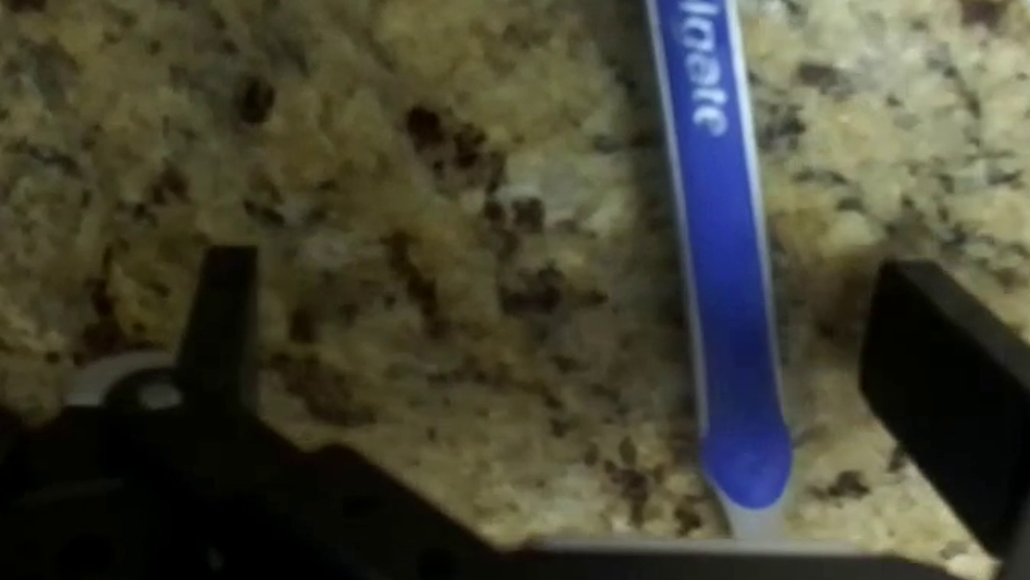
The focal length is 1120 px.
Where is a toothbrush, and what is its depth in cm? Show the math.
Pixel: (704, 69)
Edge pixels: (662, 108), (747, 97)
Size in pixels = sqrt((747 - 662)^2 + (108 - 97)^2) = 86 px
Actual size: about 1.0 cm
Distance from the camera = focal length * actual size / size in pixels = 1120 * 1.0 / 86 = 13.0 cm
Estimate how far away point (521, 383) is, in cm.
16.6
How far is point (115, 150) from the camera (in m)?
0.160
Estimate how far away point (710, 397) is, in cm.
15.2
